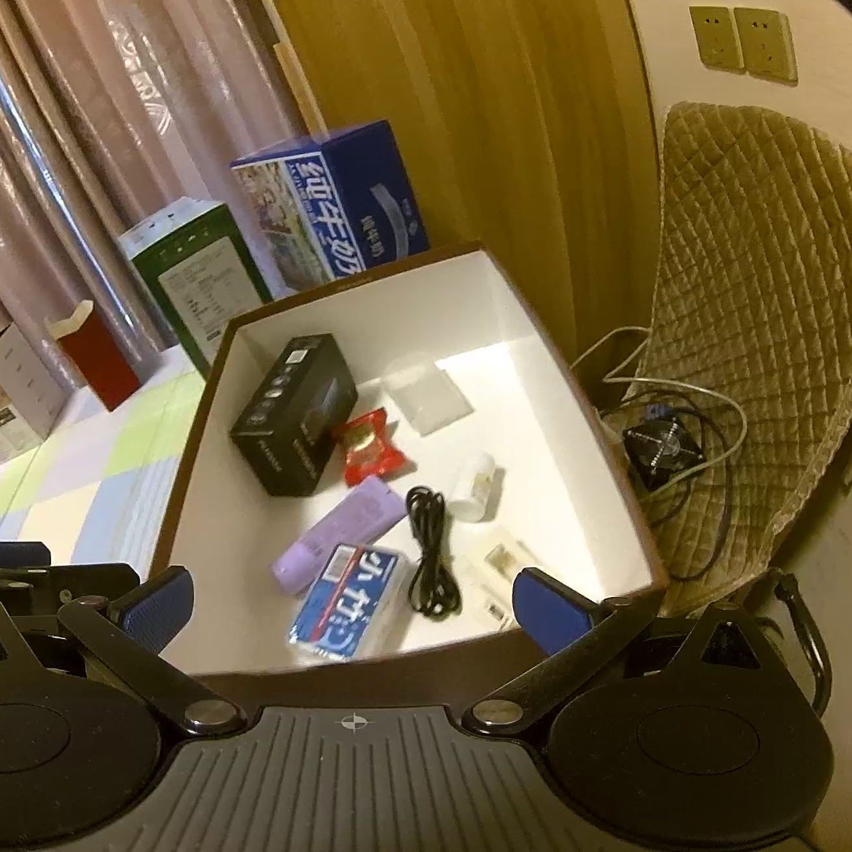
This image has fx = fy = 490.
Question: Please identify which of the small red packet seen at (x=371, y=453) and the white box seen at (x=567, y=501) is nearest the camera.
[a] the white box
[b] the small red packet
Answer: [a]

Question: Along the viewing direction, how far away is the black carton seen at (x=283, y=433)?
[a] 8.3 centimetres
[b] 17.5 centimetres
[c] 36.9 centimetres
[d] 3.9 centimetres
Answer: [c]

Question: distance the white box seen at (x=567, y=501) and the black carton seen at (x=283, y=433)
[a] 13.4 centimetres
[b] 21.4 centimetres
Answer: [b]

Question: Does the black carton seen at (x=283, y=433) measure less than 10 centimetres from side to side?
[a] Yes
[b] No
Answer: [a]

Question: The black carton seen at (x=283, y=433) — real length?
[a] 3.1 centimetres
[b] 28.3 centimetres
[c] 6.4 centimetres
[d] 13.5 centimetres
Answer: [d]

